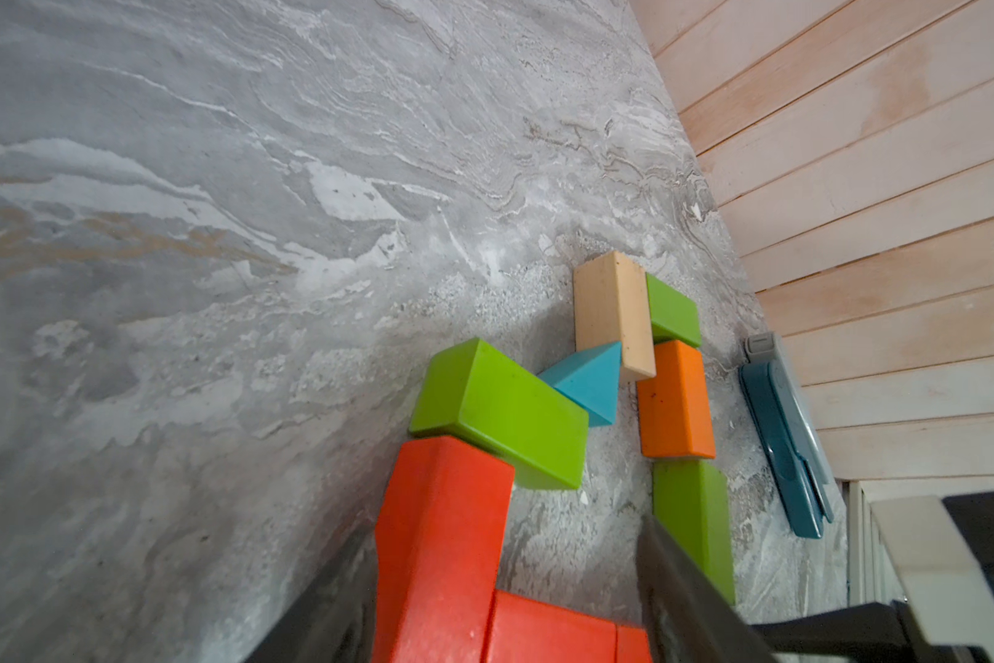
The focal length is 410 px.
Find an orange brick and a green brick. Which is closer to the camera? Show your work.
Orange brick: at (671, 397), depth ≈ 23.4 cm
Green brick: at (487, 402), depth ≈ 13.4 cm
Comparison: 13.4 < 23.4
Closer: green brick
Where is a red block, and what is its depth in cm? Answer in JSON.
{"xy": [445, 504], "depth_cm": 11.6}
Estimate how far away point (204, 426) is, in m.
0.11
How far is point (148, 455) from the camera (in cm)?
9.8
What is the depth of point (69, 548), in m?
0.09
